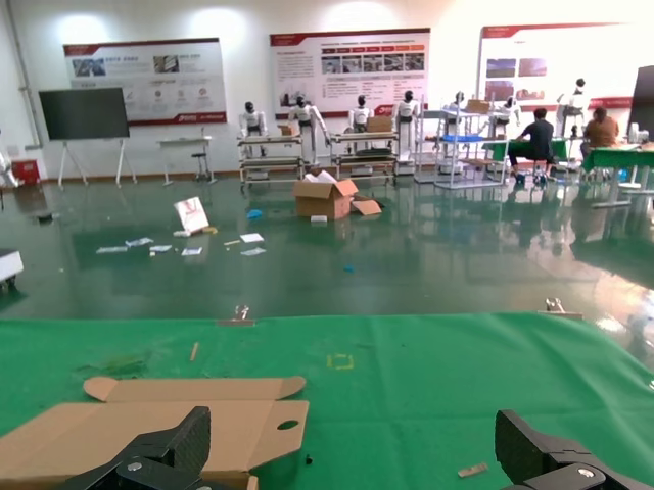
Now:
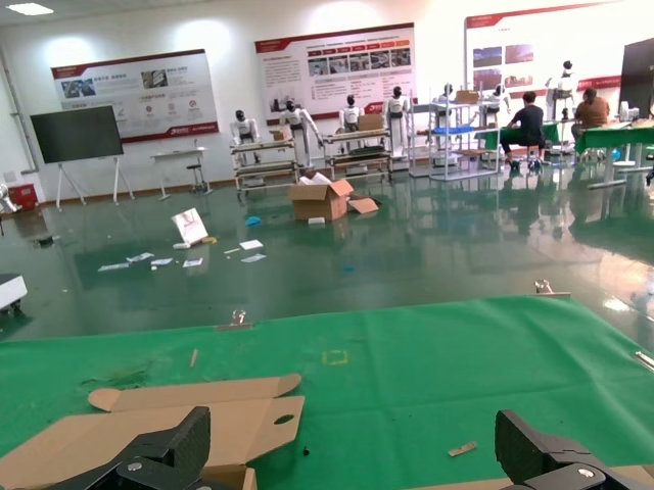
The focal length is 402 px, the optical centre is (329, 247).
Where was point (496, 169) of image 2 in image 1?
[501, 181]
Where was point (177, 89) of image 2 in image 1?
[188, 76]
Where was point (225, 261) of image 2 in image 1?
[224, 253]
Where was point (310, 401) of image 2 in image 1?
[314, 407]
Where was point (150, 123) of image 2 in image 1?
[158, 108]
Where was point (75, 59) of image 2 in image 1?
[87, 38]
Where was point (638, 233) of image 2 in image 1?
[639, 255]
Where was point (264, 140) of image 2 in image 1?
[271, 134]
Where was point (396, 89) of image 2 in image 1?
[408, 93]
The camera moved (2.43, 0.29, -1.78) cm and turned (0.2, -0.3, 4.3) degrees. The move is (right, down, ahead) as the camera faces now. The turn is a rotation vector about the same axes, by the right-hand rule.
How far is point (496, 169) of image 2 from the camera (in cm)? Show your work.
In image 1: (501, 181)
Lens distortion: small
With the camera's turn undone = (501, 181) rotated by (-0.2, 0.3, -4.3) degrees = (498, 169)
Shift in x = 498 − 496 = 2 px, too small to triangulate
Depth ≈ 691.8 cm
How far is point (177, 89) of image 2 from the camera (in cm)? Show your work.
In image 1: (188, 76)
Lens distortion: small
With the camera's turn undone = (188, 76) rotated by (-0.2, 0.3, -4.3) degrees = (178, 89)
Shift in x = 178 − 177 = 1 px, too small to triangulate
Depth ≈ 633.5 cm
